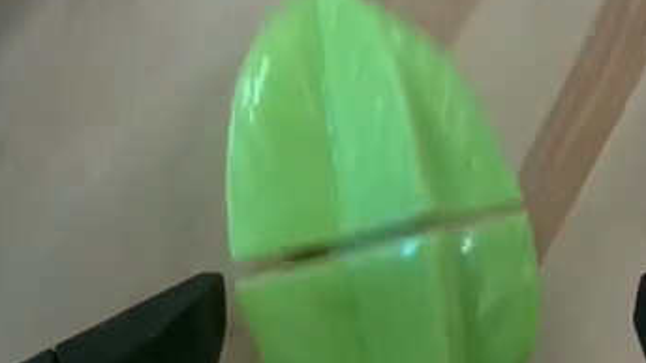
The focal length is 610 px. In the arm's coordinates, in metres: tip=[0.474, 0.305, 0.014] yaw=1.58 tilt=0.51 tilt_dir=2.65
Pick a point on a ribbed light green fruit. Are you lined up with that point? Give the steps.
Ribbed light green fruit: at (374, 187)
Where the gripper would land: (446, 305)
Gap right in the picture ≈ -0.016 m
Gap up in the picture ≈ 0.019 m
Picture right, in the arm's axes = (cos(yaw), sin(yaw)) = (cos(1.58), sin(1.58)) = (-0.009, 1.000)
Picture up, in the arm's axes = (-sin(yaw), cos(yaw)) = (-1.000, -0.009)
Move = gap right × picture right + gap up × picture up = -0.016 × (-0.009, 1.000) + 0.019 × (-1.000, -0.009) = (-0.019, -0.016) m
New position = tip + move = (0.474, 0.305) + (-0.019, -0.016) = (0.455, 0.289) m
Length of the move = √((-0.019)² + (-0.016)²) = 0.025 m
Lined up (within 0.02 m)? 0.025 ≥ 0.02, so no
